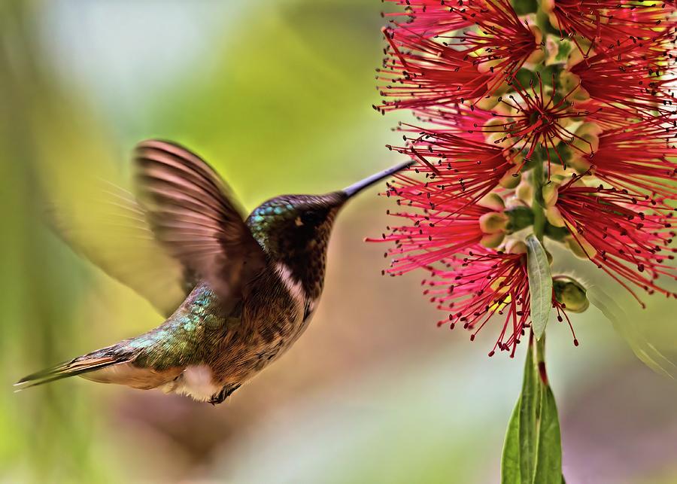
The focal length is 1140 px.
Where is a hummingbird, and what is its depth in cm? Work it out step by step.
Pixel: (208, 275)
Edges: (19, 387), (410, 161)
Apparent size = √((410 - 19)² + (387 - 161)²) = 452 px
Actual size ≈ 8.8 cm
Distance = focal length · actual size / apparent size = 1140 · 8.8 / 452 = 22.2 cm
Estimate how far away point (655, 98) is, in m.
0.20
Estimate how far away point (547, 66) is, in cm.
20.2
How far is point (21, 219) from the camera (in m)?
0.22
